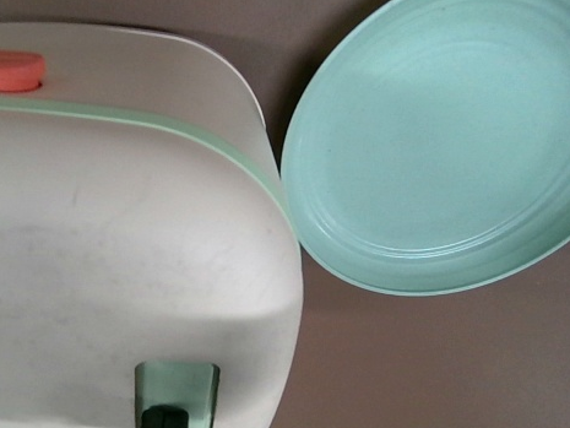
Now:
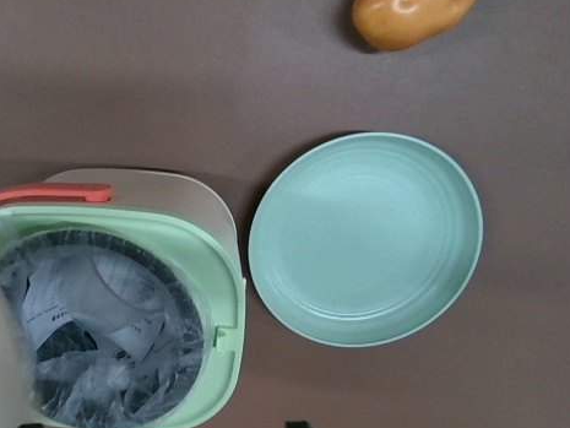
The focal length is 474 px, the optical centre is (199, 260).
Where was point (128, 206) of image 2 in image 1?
[76, 102]
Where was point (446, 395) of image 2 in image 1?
[513, 345]
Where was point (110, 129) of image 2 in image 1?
out of view
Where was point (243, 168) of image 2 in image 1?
[279, 26]
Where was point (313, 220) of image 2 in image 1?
[382, 114]
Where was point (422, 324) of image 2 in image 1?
[515, 267]
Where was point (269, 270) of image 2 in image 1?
[307, 190]
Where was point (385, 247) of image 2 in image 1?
[482, 157]
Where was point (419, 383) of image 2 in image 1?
[483, 331]
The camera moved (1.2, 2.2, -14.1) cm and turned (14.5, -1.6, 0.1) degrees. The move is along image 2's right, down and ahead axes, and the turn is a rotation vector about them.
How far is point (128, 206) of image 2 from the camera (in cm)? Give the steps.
In image 1: (76, 102)
Lens distortion: small
Corrected for the turn = (76, 102) rotated by (-14.5, 1.6, -0.1) degrees = (96, 228)
Disparity in x = 96 − 128 = -32 px
Pixels from centre = 96 − 199 = -103 px
Depth = (focal length × move right − pixels from centre × move ahead) ÷ disparity = (474 × 1.2 − (-103) × (-14.1)) ÷ (-32) = (568.8 − 1452.3) ÷ (-32) = -883.5 ÷ (-32) = 27.6 cm
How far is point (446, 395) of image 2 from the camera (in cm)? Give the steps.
In image 1: (513, 345)
Lens distortion: small
Corrected for the turn = (513, 345) rotated by (-14.5, 1.6, -0.1) degrees = (560, 480)
Disparity in x = 560 − 446 = 114 px
Pixels from centre = 560 − 199 = 361 px
Depth = (focal length × move right − pixels from centre × move ahead) ÷ disparity = (474 × 1.2 − 361 × (-14.1)) ÷ 114 = (568.8 − (-5090.1)) ÷ 114 = 5658.9 ÷ 114 = 49.6 cm
